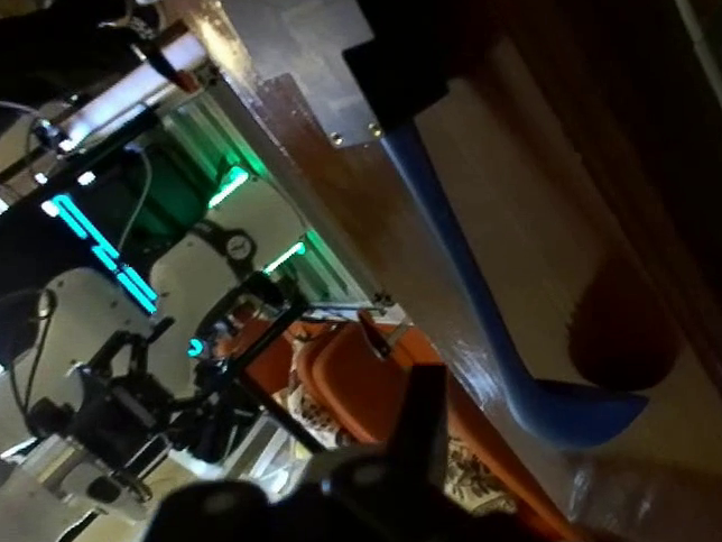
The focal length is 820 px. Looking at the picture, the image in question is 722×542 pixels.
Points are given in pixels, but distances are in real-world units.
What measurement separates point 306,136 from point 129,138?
108.0 centimetres

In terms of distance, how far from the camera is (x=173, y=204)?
150.8 centimetres

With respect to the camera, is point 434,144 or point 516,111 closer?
point 516,111

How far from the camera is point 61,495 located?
2.886ft

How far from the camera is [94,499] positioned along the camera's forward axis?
882 millimetres

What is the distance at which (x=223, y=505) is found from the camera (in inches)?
4.27

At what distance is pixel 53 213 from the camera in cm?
149.3

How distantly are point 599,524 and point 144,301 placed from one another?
2.870ft

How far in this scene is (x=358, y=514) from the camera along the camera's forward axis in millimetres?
107

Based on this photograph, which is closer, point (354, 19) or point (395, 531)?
point (395, 531)

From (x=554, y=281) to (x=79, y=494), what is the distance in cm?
62.5

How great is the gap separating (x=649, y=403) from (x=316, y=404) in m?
1.906

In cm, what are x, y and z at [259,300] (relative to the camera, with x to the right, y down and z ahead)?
(-18.0, 5.5, 156.5)

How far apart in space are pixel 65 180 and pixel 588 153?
1314 mm

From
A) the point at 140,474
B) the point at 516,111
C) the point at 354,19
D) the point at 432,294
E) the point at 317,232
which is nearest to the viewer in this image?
the point at 354,19

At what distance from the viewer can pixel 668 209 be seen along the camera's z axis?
0.359 meters

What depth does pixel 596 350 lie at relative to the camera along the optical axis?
0.455 m

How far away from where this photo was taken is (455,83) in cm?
38.9

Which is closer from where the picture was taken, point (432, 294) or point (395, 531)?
point (395, 531)

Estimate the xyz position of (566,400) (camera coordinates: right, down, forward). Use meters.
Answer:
(0.109, 0.069, 0.424)

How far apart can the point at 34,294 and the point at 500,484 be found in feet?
3.417

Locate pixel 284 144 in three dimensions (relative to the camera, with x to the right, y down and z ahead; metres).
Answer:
(-0.046, -0.079, 0.537)

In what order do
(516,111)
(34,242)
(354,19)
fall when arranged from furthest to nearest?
(34,242), (516,111), (354,19)
